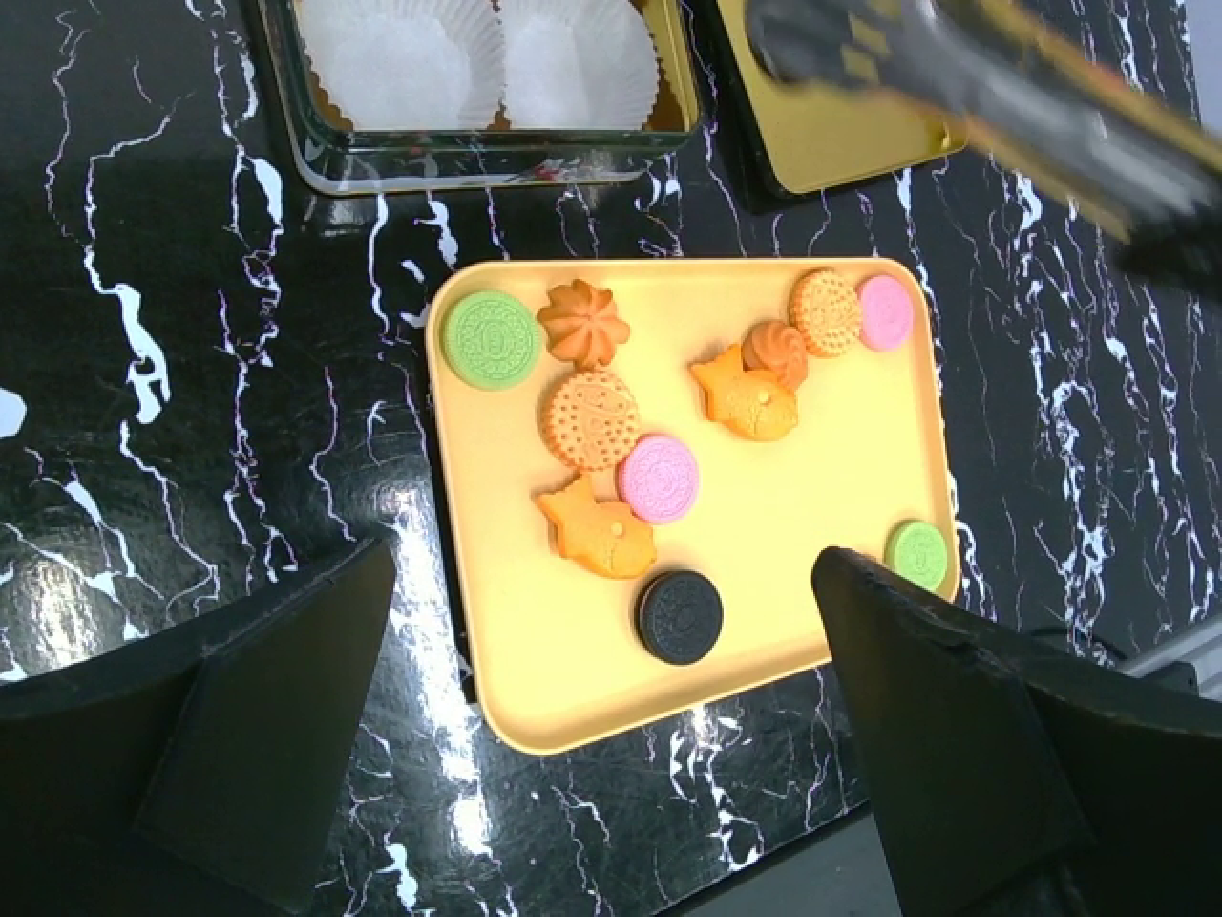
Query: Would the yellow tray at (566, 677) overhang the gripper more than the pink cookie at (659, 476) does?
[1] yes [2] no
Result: 1
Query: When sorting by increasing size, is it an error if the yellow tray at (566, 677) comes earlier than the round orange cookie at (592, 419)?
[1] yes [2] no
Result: 1
